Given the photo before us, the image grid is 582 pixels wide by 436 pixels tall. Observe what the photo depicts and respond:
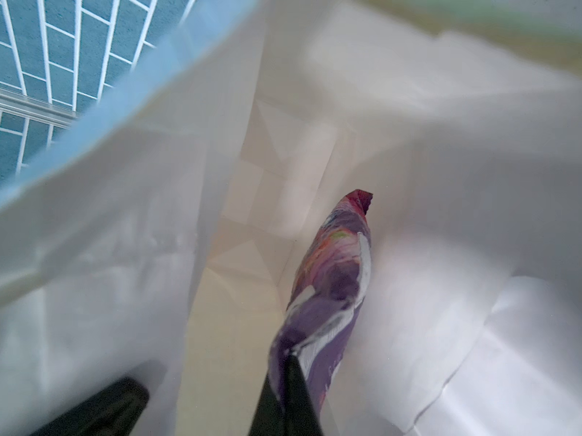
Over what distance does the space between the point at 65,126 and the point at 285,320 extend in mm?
759

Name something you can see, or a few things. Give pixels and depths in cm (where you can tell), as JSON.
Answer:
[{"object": "blue brick-pattern wall", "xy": [2, 57], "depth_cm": 42.1}, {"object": "white paper bag", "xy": [418, 158]}, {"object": "glossy purple plastic packet", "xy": [331, 278]}]

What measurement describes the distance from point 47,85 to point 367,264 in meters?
0.72

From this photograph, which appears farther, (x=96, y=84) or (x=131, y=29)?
(x=96, y=84)

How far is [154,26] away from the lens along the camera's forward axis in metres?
0.39

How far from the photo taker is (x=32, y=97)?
518mm

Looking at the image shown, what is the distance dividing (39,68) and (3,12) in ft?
0.36

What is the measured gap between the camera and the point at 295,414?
0.212 ft

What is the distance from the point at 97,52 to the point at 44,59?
106 mm

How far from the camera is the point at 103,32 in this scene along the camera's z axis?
15.40 inches

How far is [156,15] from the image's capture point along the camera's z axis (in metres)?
0.38

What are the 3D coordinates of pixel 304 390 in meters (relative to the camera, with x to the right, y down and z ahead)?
(0.004, 0.049, 0.073)

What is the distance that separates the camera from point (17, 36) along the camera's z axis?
0.39m

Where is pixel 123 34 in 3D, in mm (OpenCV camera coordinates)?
(-276, -280, 397)

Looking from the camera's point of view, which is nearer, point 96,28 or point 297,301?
point 297,301

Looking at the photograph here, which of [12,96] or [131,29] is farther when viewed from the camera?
[12,96]

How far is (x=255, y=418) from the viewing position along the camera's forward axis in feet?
0.21

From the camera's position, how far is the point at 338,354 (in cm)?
9.9
